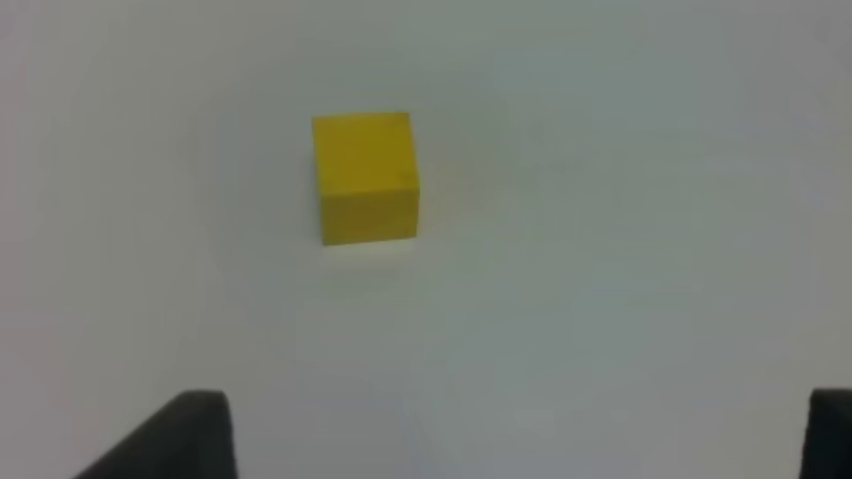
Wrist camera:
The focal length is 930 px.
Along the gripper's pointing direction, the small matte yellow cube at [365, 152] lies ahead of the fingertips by 0.24 m.
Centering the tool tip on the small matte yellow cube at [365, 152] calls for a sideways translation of 0.06 m to the left.
